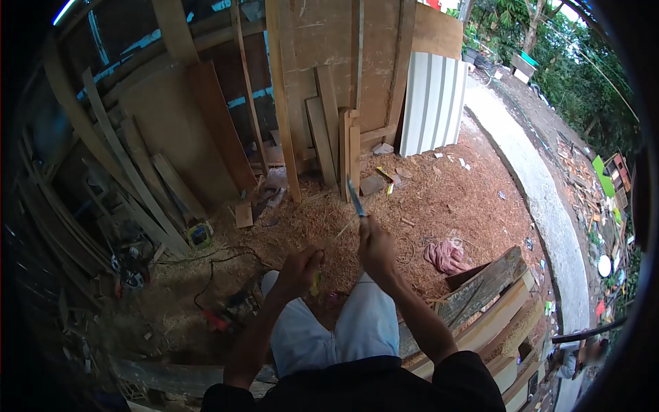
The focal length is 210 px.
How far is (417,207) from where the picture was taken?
1.32 meters

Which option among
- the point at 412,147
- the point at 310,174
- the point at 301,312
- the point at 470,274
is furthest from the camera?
the point at 412,147

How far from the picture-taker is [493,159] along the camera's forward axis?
168.5 cm

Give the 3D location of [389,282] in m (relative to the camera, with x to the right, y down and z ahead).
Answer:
(0.108, 0.146, 0.333)

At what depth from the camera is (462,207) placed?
1.35m

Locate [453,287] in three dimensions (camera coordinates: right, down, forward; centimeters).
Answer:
(69.3, 48.7, 92.9)

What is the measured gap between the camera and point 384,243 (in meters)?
0.34

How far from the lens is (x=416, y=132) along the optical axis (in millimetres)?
1462

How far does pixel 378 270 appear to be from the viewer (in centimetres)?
33.9

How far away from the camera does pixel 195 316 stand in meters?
0.85

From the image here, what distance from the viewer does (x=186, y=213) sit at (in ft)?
3.61

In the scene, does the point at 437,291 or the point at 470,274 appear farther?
the point at 437,291

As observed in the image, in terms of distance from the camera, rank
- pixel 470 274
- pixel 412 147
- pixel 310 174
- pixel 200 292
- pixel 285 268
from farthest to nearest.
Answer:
pixel 412 147
pixel 310 174
pixel 200 292
pixel 470 274
pixel 285 268

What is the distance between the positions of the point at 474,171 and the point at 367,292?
5.438 feet

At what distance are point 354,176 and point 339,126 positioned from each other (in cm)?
30.3

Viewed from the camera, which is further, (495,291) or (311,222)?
(311,222)

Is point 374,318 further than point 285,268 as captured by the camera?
Yes

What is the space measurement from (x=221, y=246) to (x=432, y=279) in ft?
4.10

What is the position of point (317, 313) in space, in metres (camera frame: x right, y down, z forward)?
(-0.056, 0.648, 1.059)

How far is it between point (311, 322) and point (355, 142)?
936 mm

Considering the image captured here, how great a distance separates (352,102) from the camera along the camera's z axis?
1122 mm

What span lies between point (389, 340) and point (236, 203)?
1160 mm

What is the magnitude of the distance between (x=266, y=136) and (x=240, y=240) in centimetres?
84.4
